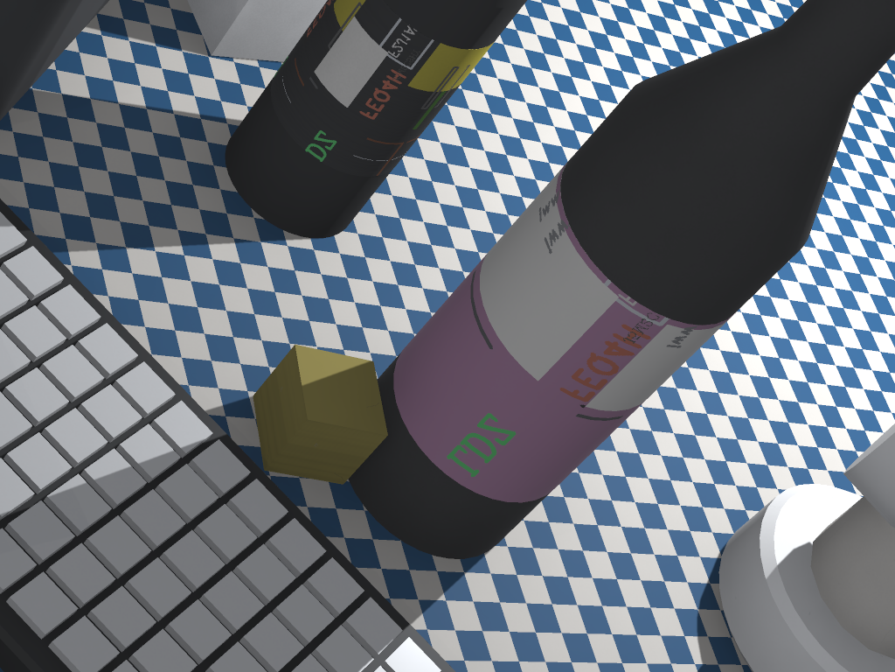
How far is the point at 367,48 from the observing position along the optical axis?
2.557 feet

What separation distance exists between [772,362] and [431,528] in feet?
0.856

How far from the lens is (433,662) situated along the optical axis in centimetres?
72.3

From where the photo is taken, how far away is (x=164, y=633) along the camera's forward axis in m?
0.670

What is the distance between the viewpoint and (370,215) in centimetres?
87.7

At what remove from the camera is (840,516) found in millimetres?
846

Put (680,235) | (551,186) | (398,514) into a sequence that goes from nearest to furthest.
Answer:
(680,235), (551,186), (398,514)

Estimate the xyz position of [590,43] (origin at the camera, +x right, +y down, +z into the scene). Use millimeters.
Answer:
(71, -146, 1049)

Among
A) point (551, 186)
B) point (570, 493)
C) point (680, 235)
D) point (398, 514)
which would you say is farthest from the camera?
point (570, 493)

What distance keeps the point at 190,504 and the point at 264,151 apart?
0.577ft

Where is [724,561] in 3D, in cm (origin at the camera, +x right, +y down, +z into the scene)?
(11.3, 9.2, 85.5)

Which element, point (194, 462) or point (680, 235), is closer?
point (680, 235)

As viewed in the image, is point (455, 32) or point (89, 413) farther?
point (455, 32)

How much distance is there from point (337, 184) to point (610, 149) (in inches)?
7.04

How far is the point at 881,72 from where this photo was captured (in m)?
1.197

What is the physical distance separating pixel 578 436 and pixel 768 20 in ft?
1.635

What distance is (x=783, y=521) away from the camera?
0.844m

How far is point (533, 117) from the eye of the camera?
3.227ft

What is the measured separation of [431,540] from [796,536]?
0.533ft

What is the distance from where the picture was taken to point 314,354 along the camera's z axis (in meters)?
0.759

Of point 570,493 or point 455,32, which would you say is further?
point 570,493

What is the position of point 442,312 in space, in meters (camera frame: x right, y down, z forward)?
(-0.002, -0.008, 0.747)

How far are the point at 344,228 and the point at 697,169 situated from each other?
241mm
